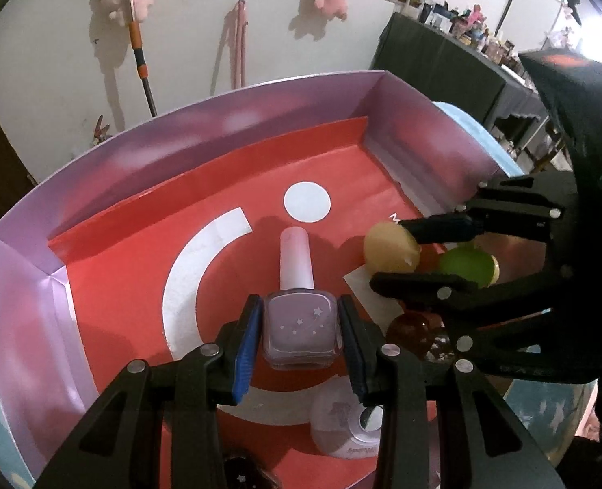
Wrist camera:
<question>what is distance of the pink-walled box located at <203, 125> to the camera
A: 12.4 cm
B: 6.6 cm</question>
<answer>A</answer>
<question>Work out how far the white round case located at <343, 430> is from the pink-walled box located at <203, 125>.
A: 17.1 cm
B: 8.3 cm</question>
<answer>A</answer>
<question>the surface at <136, 76> vs the lilac nail-polish bottle located at <299, 330>, which is further away
A: the surface at <136, 76>
B: the lilac nail-polish bottle located at <299, 330></question>
<answer>A</answer>
<question>Find the distance between the white round case located at <343, 430> and the camera.
A: 5.8 cm
B: 8.8 cm</question>
<answer>B</answer>
<question>How far is it from the surface at <136, 76> over to the surface at <275, 32>?
A: 33.6 cm
B: 57.5 cm</question>
<answer>B</answer>
<question>Hey, which is nearer the camera, the surface at <118, 339> or the surface at <129, 244>?
A: the surface at <129, 244>
B: the surface at <118, 339></question>
<answer>B</answer>
<question>So how far away from us is the surface at <490, 298> in this picture?
A: 8.1 cm
B: 58.1 cm
C: 30.1 cm
D: 15.6 cm</question>
<answer>A</answer>
<question>how far away is the surface at <427, 226> from the camera in this shot
A: 8.8 cm
B: 14.1 cm</question>
<answer>B</answer>
